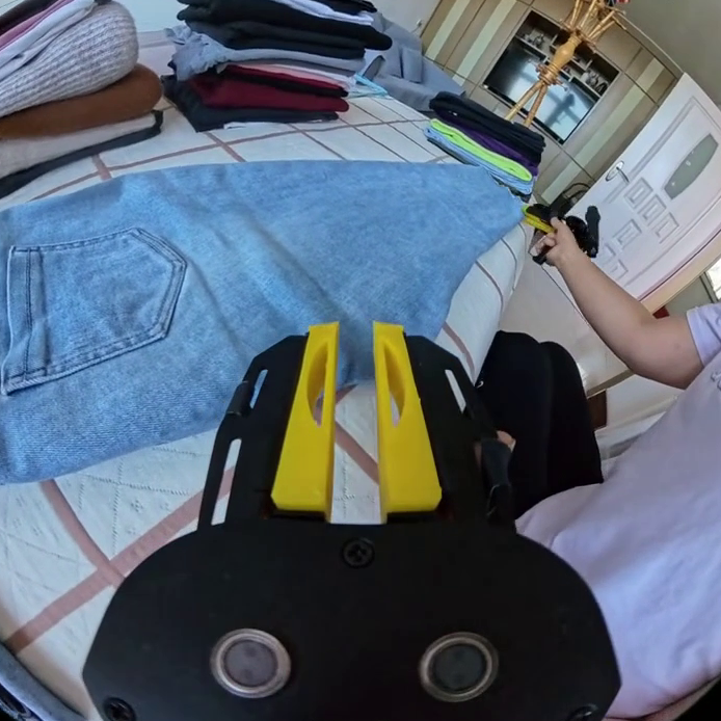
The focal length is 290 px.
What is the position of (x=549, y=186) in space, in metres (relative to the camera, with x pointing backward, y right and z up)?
(-3.229, 2.795, 2.423)

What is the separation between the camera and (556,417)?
20.01 inches

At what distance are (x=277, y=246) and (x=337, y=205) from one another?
16.3cm

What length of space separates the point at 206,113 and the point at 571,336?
10.352 ft

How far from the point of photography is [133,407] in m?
0.167

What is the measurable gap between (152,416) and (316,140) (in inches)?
27.01

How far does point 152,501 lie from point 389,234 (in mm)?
458

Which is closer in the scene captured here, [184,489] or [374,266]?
[184,489]

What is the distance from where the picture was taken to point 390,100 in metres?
1.074

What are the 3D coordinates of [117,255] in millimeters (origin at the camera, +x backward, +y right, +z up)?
(-229, -258, 106)

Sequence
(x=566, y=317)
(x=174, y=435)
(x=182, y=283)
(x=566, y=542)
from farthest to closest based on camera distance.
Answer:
(x=566, y=317)
(x=566, y=542)
(x=182, y=283)
(x=174, y=435)

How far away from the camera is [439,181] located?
641 mm

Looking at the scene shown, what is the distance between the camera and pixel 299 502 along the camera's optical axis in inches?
2.57

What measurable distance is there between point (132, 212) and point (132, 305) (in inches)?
5.76

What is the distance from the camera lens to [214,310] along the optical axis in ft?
0.840

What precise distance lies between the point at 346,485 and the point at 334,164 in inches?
21.09

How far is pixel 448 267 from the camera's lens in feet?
1.420

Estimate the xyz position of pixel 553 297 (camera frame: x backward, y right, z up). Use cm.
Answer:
(-258.6, 199.4, 59.5)

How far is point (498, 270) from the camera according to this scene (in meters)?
0.605

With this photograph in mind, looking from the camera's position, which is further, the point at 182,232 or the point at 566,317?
the point at 566,317

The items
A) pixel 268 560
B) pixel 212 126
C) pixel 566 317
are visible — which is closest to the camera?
pixel 268 560

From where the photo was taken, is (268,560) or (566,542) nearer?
(268,560)

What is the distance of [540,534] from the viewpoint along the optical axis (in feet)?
1.135
